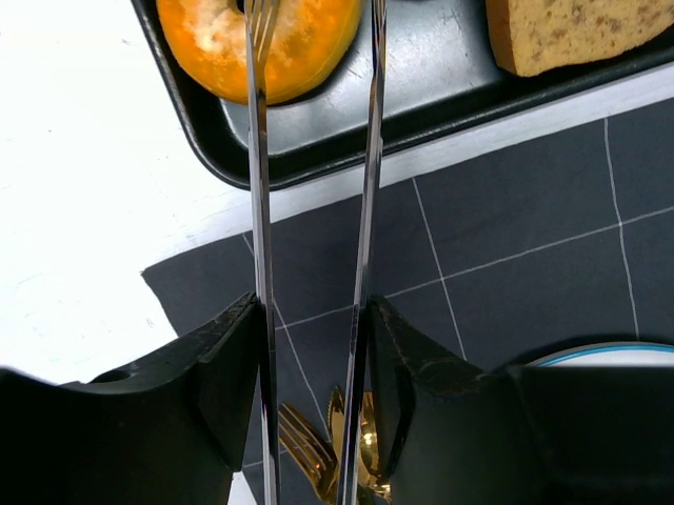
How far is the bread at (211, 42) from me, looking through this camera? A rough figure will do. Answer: about 179 mm
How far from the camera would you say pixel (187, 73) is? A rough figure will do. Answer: about 195 mm
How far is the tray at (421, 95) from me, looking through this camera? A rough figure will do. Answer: about 209 mm
